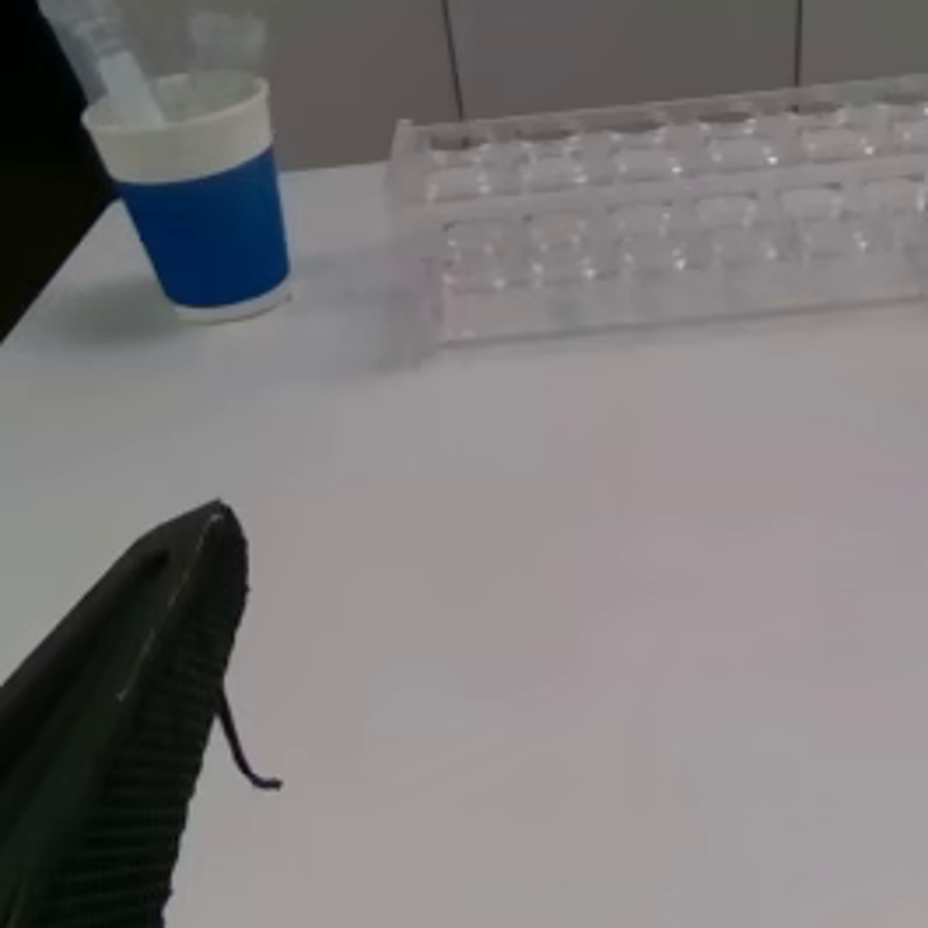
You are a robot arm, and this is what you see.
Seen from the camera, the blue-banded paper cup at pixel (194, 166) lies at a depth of 463 millimetres.
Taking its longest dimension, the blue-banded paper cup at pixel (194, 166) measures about 102 millimetres.
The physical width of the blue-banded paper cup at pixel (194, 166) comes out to 63 millimetres.
